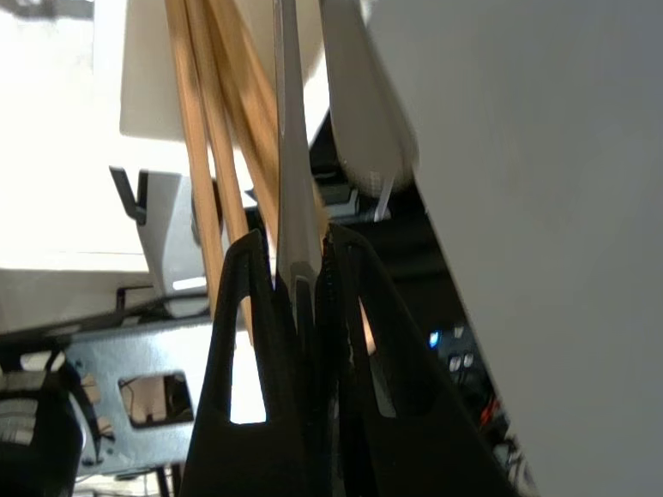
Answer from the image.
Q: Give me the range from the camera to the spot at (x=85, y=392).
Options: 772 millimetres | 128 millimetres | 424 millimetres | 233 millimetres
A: 424 millimetres
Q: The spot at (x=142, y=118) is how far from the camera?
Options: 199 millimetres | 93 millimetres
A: 199 millimetres
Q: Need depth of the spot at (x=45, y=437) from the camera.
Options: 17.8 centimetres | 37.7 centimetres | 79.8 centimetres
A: 37.7 centimetres
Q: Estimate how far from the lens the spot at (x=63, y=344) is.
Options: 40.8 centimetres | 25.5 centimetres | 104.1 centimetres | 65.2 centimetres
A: 40.8 centimetres
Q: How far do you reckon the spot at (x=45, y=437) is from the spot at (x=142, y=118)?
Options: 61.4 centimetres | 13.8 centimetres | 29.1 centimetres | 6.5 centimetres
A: 29.1 centimetres
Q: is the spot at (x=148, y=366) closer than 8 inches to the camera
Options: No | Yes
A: No
